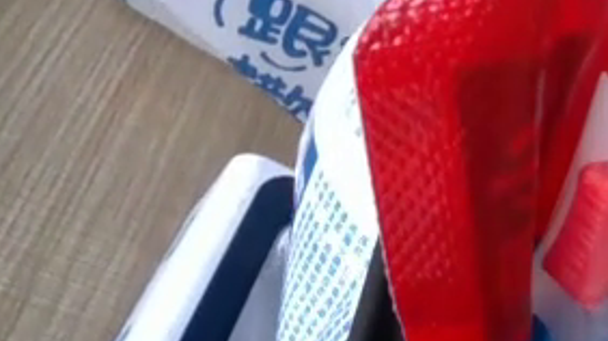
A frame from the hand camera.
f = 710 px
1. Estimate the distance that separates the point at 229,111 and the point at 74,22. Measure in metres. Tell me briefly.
My estimate is 0.062m.
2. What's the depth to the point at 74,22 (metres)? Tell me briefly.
Looks like 0.275m.
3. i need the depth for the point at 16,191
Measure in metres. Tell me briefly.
It's 0.233m away.
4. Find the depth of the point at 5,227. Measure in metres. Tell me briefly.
I'd estimate 0.226m.
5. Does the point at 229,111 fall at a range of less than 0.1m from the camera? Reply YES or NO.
NO
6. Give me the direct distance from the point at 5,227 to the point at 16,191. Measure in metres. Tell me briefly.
Best guess: 0.013m.
